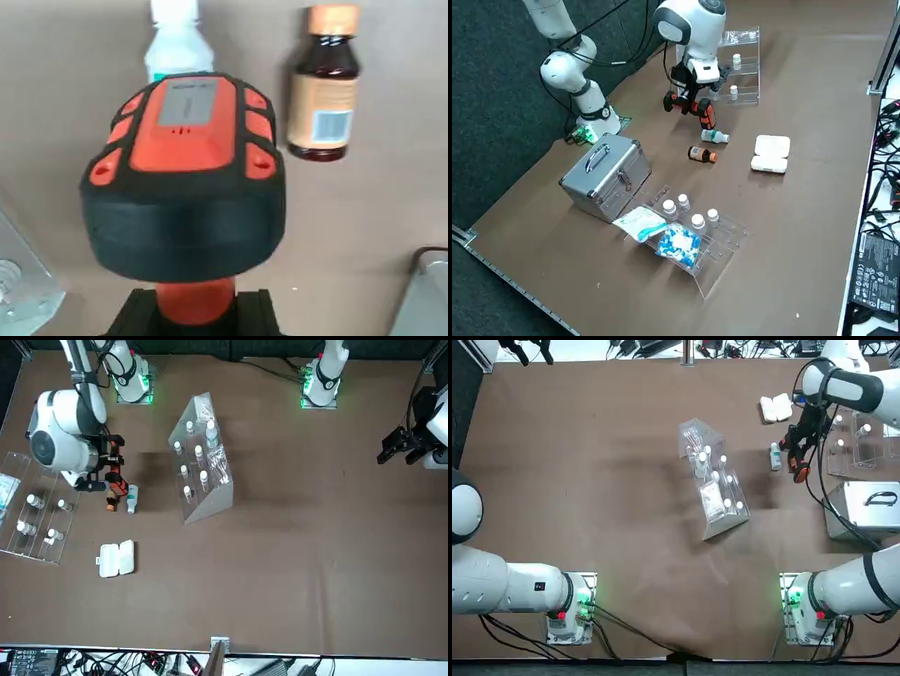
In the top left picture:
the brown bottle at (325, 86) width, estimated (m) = 0.044
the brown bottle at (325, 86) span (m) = 0.098
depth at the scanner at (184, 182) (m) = 0.085
